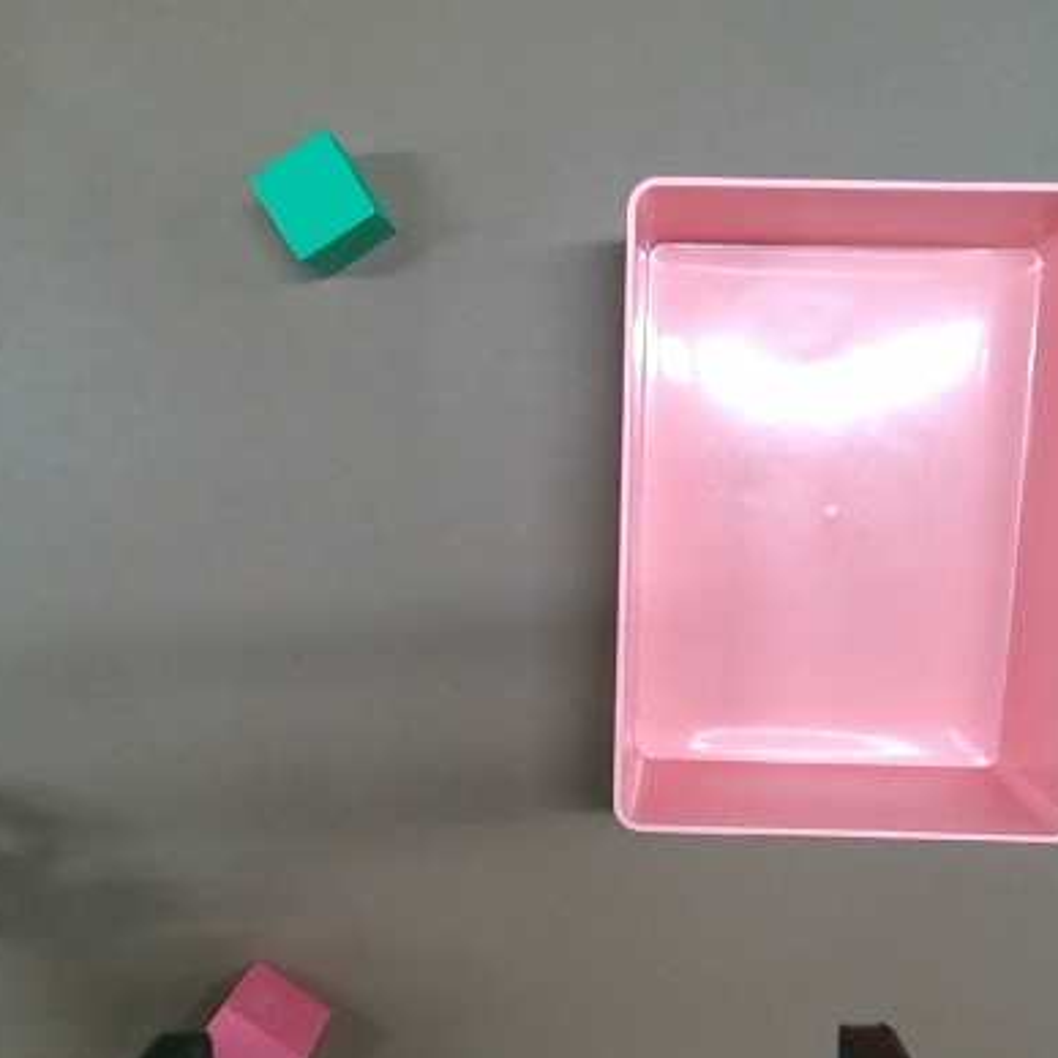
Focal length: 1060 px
Operator: Does a 10 centimeters opening suffice to grasp the green cube across its width?
Robot: yes
